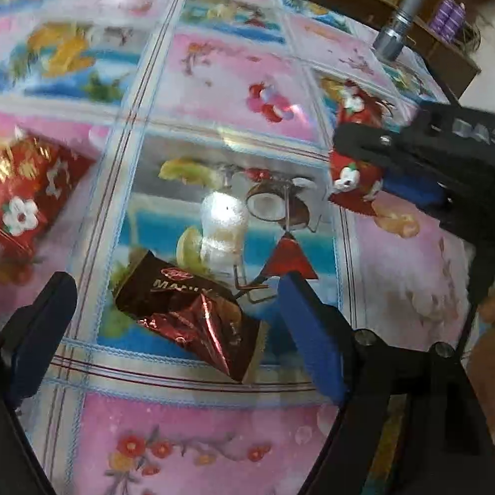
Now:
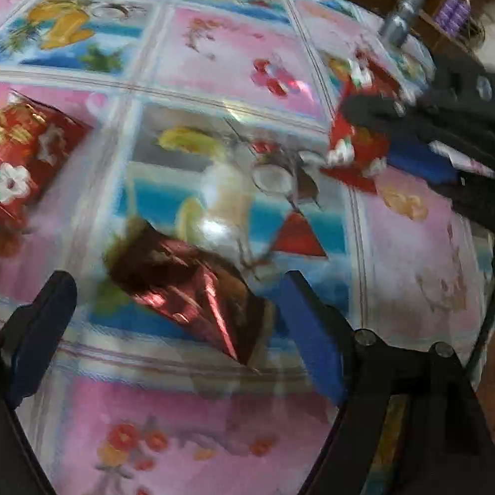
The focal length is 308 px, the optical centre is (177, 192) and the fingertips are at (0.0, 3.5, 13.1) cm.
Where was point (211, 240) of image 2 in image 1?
[208, 267]
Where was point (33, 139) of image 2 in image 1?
[39, 174]
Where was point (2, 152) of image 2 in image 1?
[11, 186]
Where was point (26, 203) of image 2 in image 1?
[36, 235]
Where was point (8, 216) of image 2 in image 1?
[19, 247]
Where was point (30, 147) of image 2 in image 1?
[37, 182]
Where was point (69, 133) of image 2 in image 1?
[73, 166]
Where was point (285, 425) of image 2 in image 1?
[279, 434]
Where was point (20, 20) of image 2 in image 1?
[20, 46]
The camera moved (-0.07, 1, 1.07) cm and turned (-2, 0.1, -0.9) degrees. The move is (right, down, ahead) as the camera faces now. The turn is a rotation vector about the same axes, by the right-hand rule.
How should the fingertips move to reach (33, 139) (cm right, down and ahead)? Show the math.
Same point in image 1: (39, 174)
Lens distortion: too large to triangulate
Estimated depth ≈ 12.9 cm
Right of the camera ≈ -6.6 cm
Down from the camera ≈ -2.4 cm
Offset = (right, down, depth) − fingertips = (-6.6, -2.4, 12.9) − (0.0, 3.5, 13.1) = (-6.6, -5.9, -0.2) cm
Between the fingers? no
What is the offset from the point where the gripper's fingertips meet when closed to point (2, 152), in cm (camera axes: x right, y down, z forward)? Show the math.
Same point in image 1: (11, 186)
Lens distortion: too large to triangulate
Estimated depth ≈ 12.5 cm
Right of the camera ≈ -8.1 cm
Down from the camera ≈ -1.9 cm
Offset = (right, down, depth) − fingertips = (-8.1, -1.9, 12.5) − (0.0, 3.5, 13.1) = (-8.1, -5.4, -0.6) cm
Between the fingers? no
